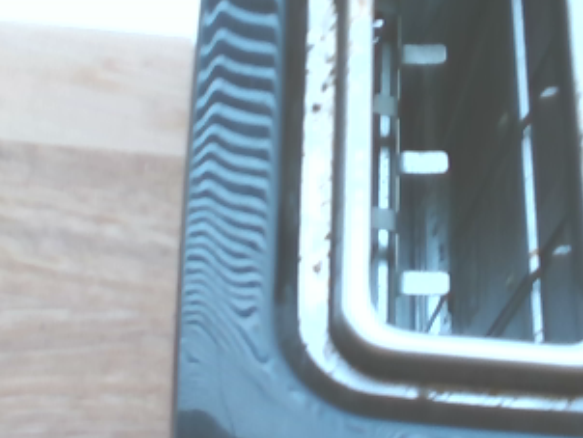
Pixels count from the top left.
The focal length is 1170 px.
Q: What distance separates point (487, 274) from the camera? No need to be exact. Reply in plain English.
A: Point (487, 274) appears at a camera distance of 209 mm.
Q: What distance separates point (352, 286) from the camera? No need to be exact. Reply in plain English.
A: Point (352, 286) appears at a camera distance of 162 mm.
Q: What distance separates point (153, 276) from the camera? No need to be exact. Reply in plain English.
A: Point (153, 276) appears at a camera distance of 322 mm.
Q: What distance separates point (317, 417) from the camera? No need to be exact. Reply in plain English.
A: Point (317, 417) appears at a camera distance of 151 mm.
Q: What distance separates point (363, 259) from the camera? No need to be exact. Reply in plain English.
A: Point (363, 259) appears at a camera distance of 164 mm.
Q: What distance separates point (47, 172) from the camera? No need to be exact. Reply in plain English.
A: Point (47, 172) appears at a camera distance of 332 mm.
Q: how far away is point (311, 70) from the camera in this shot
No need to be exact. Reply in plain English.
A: Along the camera's viewing axis, point (311, 70) is 177 mm out.
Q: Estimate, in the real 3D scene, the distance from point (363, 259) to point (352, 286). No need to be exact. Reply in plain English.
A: Measured in 3D, the distance from point (363, 259) to point (352, 286) is 5 mm.
